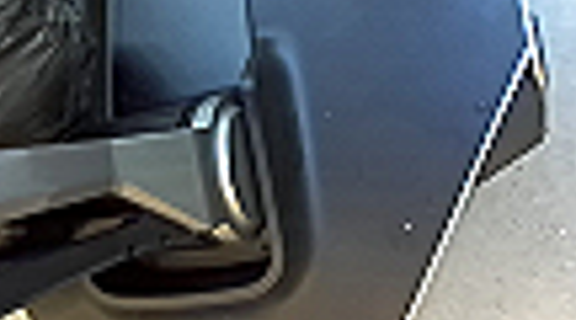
**Question:** Which of these is closer to the viewer: pixel 226,152 or pixel 104,189?
**Answer:** pixel 104,189

**Question:** Which is more close to camera, pixel 184,40 or pixel 189,194?
**Answer:** pixel 189,194

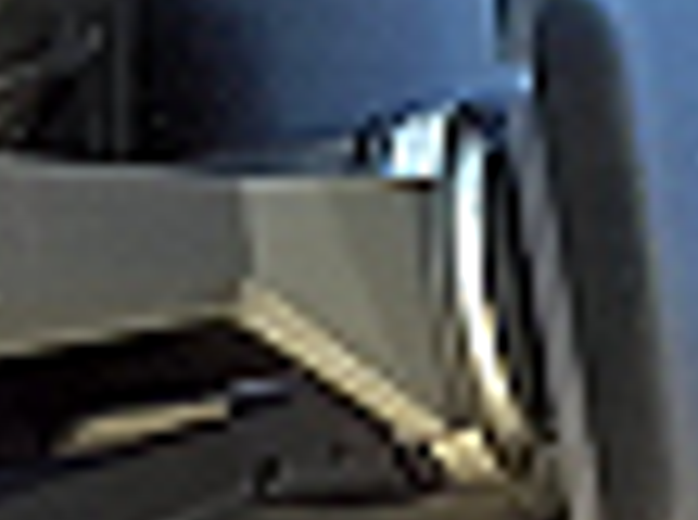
**Question:** Which is more close to camera, pixel 526,285 or pixel 361,298?
**Answer:** pixel 361,298

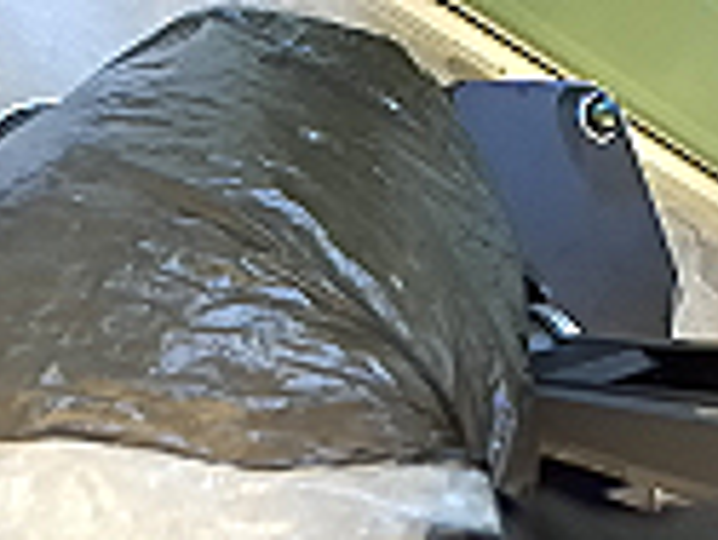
**Question:** Which is more close to camera, pixel 715,295 or the bag at 221,261?
**Answer:** bag at 221,261

